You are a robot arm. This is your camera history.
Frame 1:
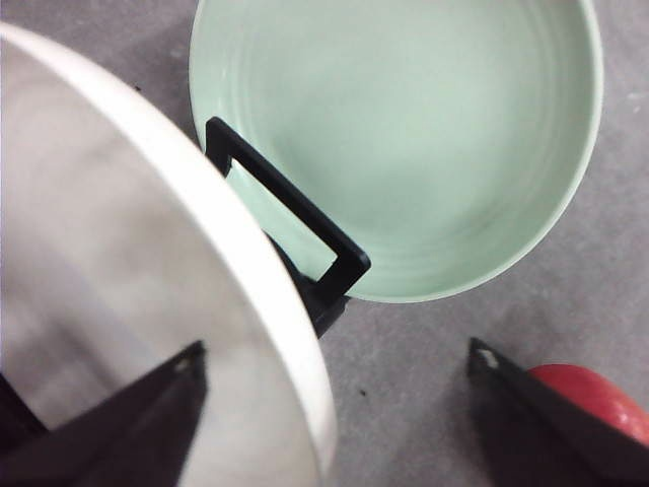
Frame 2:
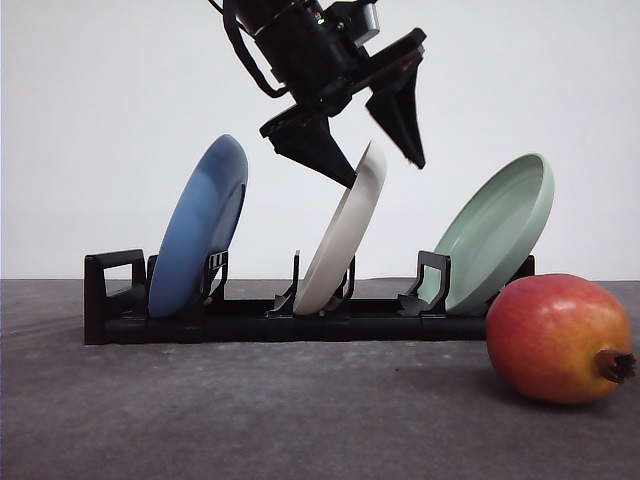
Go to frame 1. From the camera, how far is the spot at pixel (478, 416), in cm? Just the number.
11.8

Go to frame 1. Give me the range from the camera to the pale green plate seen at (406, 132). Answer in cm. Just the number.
24.2

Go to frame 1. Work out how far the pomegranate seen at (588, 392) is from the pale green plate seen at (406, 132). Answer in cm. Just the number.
16.3

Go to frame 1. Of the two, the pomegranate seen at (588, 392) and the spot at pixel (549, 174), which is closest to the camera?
spot at pixel (549, 174)

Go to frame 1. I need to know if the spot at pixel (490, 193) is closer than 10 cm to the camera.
No.

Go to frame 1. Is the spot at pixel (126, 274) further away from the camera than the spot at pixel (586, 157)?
No.

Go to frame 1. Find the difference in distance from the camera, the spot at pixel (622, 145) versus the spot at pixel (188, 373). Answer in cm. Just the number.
28.0

